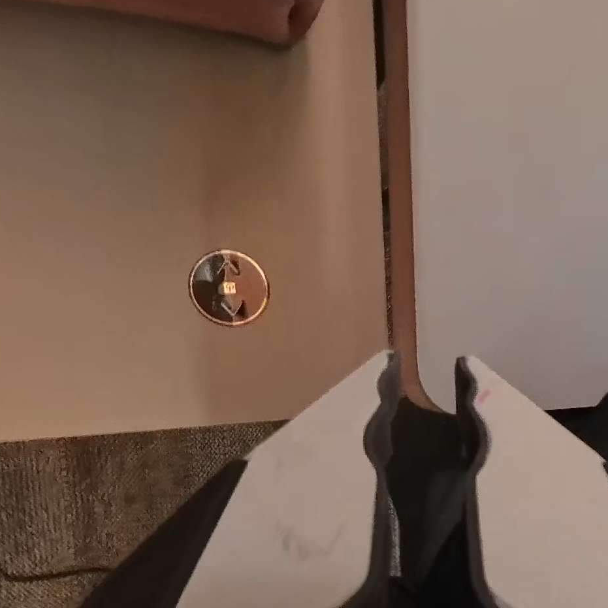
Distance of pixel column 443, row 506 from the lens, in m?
0.243

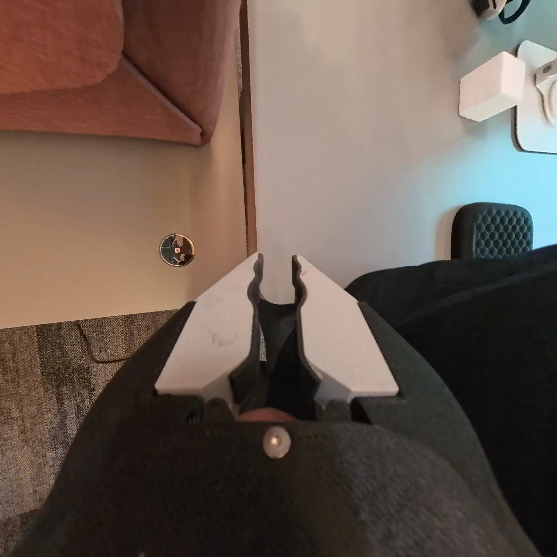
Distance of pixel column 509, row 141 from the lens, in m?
0.386

